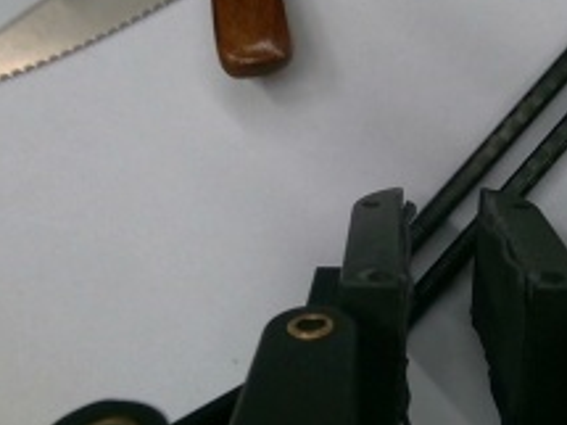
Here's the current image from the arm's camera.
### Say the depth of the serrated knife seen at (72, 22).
About 15 cm.

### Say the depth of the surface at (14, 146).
About 14 cm.

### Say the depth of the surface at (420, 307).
About 11 cm.

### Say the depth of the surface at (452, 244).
About 11 cm.

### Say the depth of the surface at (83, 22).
About 15 cm.

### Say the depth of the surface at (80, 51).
About 15 cm.

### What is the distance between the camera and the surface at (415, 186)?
About 12 cm.

